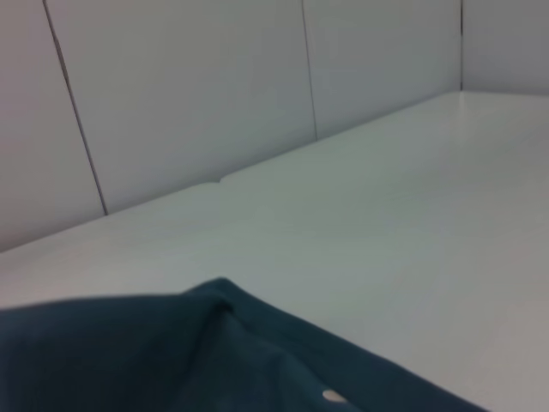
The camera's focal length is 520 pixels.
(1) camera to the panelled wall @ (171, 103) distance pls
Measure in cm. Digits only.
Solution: 72.7
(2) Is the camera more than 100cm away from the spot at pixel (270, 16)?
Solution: No.
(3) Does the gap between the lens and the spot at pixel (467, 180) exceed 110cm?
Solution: No.
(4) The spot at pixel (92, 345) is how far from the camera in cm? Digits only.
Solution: 37.8
